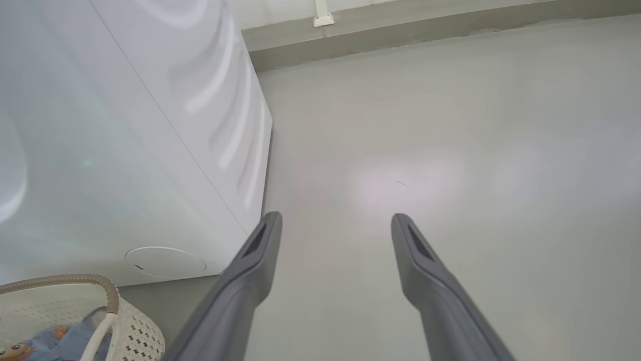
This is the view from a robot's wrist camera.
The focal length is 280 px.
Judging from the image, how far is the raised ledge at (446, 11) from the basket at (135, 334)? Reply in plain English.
Around 1074 mm, point to point.

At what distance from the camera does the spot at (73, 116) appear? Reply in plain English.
Estimated at 211 mm.

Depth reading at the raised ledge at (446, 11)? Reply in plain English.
837 mm, roughly.

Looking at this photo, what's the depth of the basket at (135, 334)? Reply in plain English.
Close to 332 mm.

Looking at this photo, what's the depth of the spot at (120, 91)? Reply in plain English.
It's roughly 219 mm from the lens.

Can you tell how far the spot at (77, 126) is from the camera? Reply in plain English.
Looks like 218 mm.

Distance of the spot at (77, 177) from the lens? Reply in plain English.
Looks like 259 mm.

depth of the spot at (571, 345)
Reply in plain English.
Looks like 301 mm.

